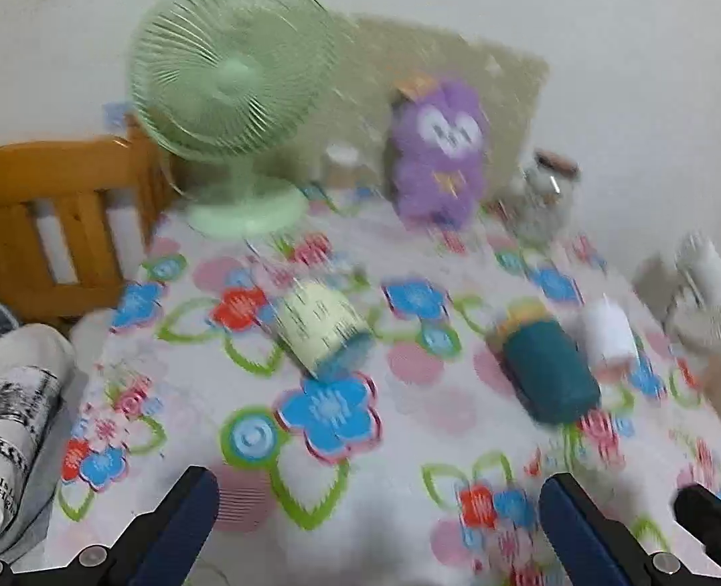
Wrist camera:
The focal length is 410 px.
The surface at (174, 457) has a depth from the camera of 26.7 cm.
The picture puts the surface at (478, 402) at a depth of 34.6 cm.
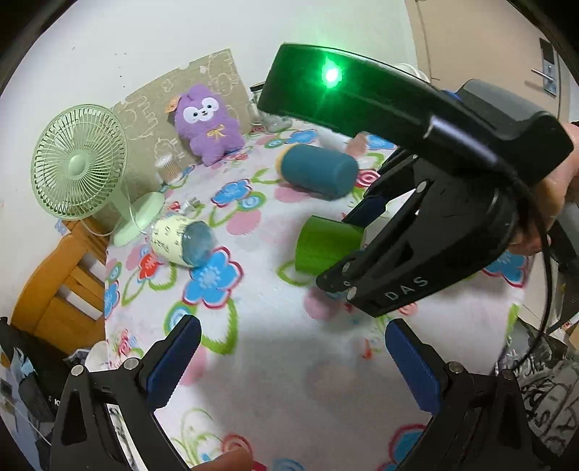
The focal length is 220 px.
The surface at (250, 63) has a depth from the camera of 47.2 cm.
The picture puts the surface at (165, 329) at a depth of 22.9 cm.
